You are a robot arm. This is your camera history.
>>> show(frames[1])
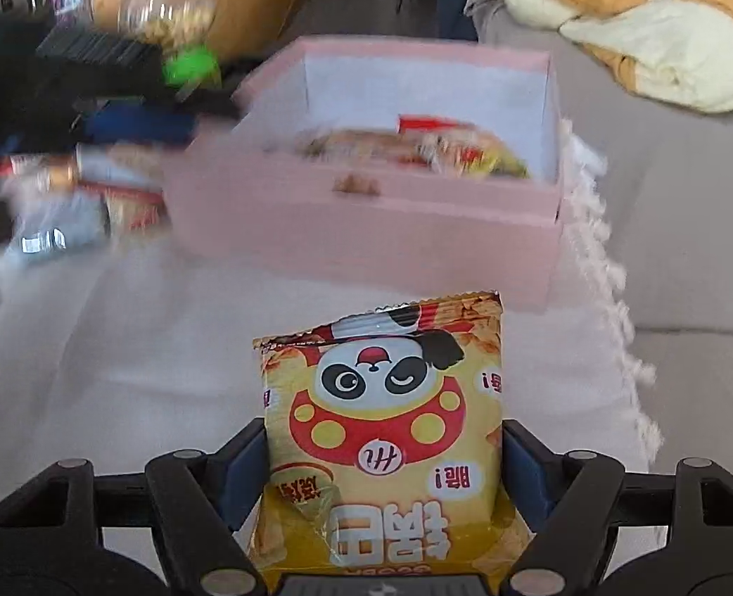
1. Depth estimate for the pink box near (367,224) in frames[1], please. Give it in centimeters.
24.4
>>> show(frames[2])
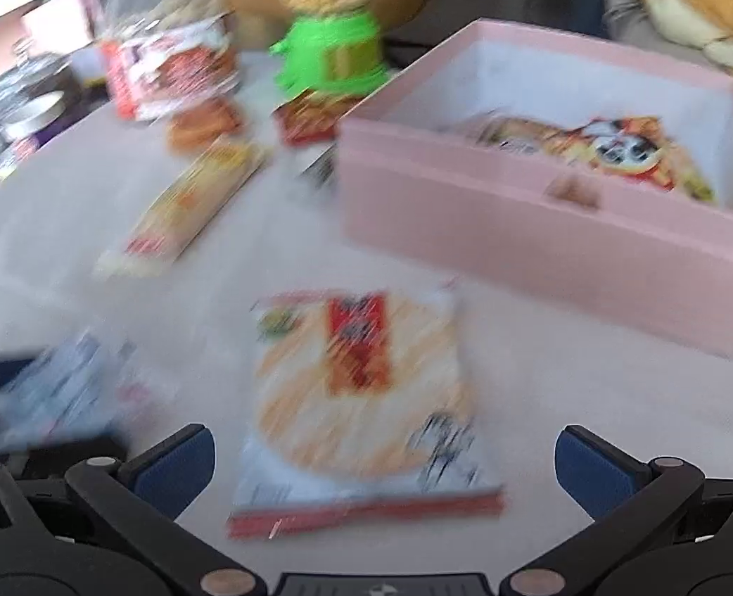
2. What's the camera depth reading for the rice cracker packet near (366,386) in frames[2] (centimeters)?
20.1
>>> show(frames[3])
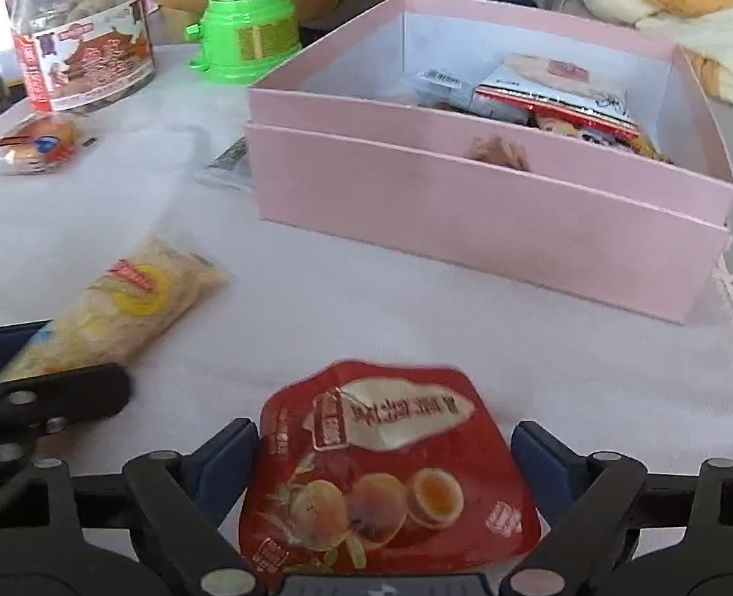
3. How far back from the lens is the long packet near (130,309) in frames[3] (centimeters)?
17.9
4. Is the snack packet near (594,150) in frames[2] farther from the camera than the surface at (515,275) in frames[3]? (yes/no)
Yes.
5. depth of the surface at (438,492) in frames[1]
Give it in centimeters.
11.0
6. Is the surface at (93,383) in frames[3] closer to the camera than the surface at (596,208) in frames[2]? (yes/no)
Yes.
